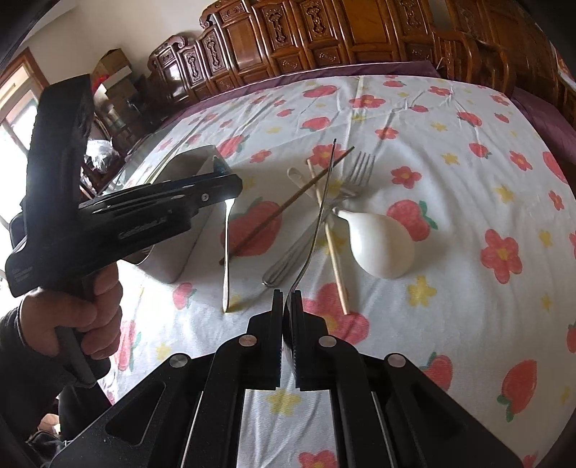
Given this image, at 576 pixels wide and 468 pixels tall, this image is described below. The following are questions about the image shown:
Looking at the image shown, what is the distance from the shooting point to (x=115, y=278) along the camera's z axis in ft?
0.39

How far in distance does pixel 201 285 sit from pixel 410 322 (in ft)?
0.69

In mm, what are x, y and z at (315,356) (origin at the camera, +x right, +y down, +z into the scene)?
(10, 40, 71)

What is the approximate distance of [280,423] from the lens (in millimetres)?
133

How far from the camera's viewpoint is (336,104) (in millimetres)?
354

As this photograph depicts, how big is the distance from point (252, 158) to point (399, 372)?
34.2cm

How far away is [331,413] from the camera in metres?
0.13

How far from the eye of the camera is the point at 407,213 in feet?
0.63

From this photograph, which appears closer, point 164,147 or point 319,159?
point 319,159

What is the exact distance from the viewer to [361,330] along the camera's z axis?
0.509 feet

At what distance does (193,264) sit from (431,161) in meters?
0.32

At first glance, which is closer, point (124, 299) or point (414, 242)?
point (414, 242)

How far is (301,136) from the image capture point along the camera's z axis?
32.4 centimetres

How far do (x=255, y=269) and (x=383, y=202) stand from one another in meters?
0.15

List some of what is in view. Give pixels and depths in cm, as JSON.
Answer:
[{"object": "tray", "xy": [194, 155], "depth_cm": 33.0}]

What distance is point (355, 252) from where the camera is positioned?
18.1cm

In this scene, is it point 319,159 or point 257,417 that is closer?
point 257,417

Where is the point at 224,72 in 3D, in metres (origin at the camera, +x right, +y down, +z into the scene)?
(-0.402, -1.102, 1.084)
